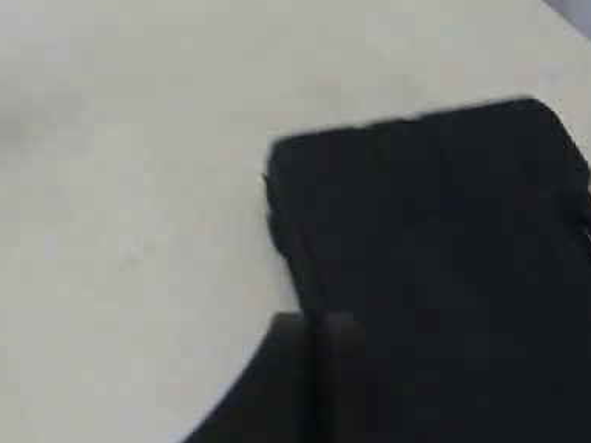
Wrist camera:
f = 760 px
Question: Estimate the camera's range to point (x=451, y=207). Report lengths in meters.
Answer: 0.499

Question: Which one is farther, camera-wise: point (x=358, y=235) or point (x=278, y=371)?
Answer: point (x=358, y=235)

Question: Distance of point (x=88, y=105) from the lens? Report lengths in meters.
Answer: 0.579

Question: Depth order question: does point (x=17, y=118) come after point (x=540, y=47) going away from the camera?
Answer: No

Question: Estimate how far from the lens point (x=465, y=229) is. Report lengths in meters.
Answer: 0.491

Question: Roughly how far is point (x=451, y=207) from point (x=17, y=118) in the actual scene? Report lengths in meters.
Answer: 0.321

